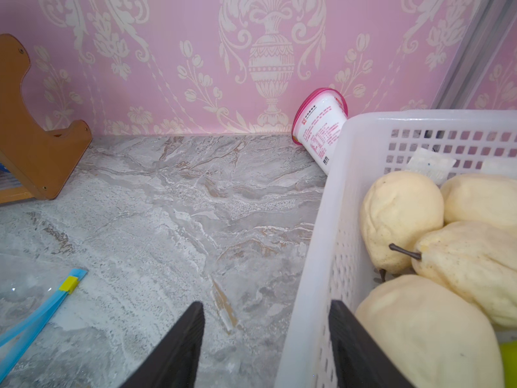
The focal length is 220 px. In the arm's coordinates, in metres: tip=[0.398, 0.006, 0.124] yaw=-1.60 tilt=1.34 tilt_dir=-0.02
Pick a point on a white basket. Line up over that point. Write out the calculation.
White basket: at (379, 140)
Going straight down, the gripper lands at: (271, 381)
Gap right in the image ≈ 0.115 m
Gap up in the image ≈ 0.162 m
Image right, in the arm's axes = (cos(yaw), sin(yaw)) = (cos(-1.60), sin(-1.60)) = (-0.029, -1.000)
Image up, in the arm's axes = (-sin(yaw), cos(yaw)) = (1.000, -0.029)
Move = gap right × image right + gap up × image up = 0.115 × (-0.029, -1.000) + 0.162 × (1.000, -0.029) = (0.159, -0.120) m
Goal = tip + move = (0.398, 0.006) + (0.159, -0.120) = (0.557, -0.114) m
Distance to move = √(0.159² + (-0.120)²) = 0.199 m
Already lined up (within 0.02 m)? 0.199 ≥ 0.02, so no
